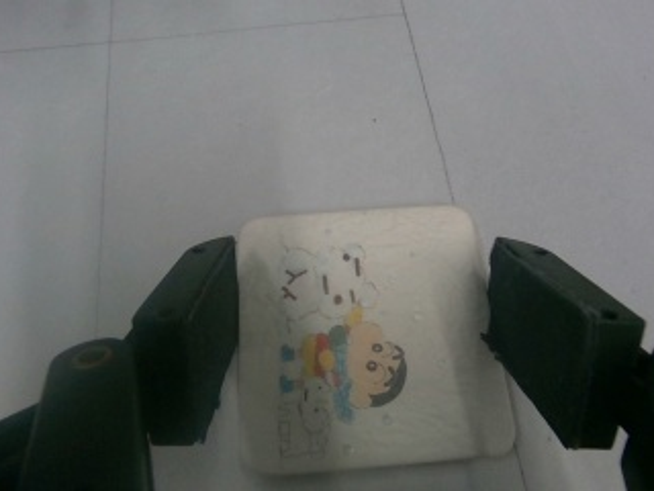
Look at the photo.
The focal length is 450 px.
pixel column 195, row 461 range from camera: 3.6 in.
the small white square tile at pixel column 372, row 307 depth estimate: 3.4 in.
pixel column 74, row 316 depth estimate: 4.2 in.
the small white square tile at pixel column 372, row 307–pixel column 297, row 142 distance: 2.3 in.
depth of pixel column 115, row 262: 4.4 in.
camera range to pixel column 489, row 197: 4.6 in.
